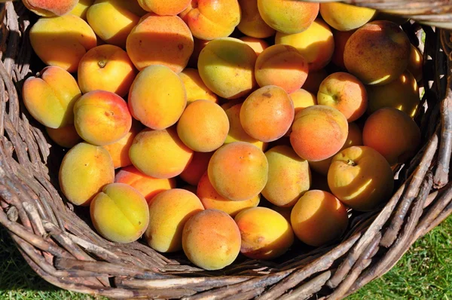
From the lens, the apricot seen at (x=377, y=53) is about 550 millimeters away.
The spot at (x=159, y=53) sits 546 millimeters from the camera.
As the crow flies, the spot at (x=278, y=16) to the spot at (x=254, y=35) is 50 millimeters.
